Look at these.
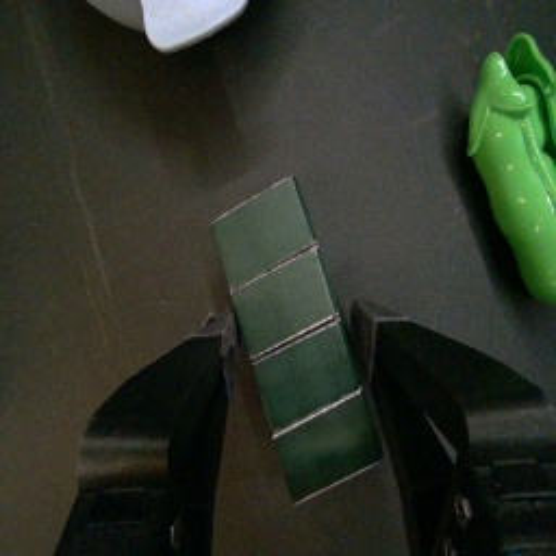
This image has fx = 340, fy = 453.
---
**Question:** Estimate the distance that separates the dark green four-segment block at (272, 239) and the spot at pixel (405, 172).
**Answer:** 0.077 meters

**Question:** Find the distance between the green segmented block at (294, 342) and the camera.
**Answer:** 0.124 meters

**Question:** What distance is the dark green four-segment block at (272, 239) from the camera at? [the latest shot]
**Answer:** 0.128 meters

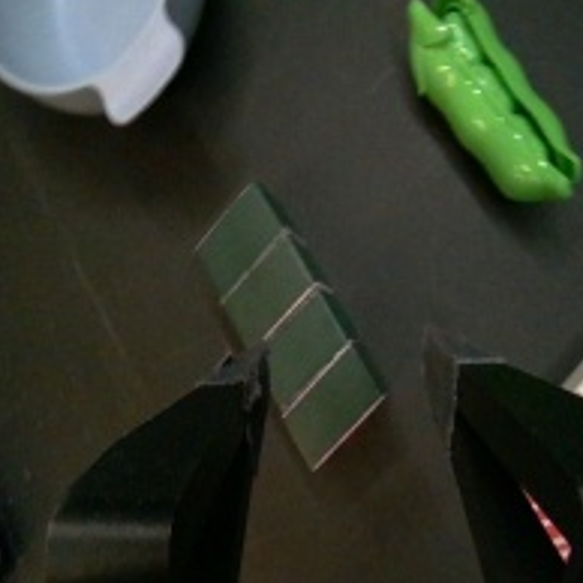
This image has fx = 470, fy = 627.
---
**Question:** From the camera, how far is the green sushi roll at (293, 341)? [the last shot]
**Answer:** 0.194 meters

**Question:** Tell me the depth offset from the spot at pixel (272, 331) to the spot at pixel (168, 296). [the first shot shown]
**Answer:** 0.042 meters

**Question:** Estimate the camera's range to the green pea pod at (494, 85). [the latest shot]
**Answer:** 0.193 meters

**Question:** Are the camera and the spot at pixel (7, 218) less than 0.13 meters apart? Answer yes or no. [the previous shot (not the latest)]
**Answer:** No

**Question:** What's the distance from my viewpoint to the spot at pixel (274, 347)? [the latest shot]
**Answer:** 0.196 meters

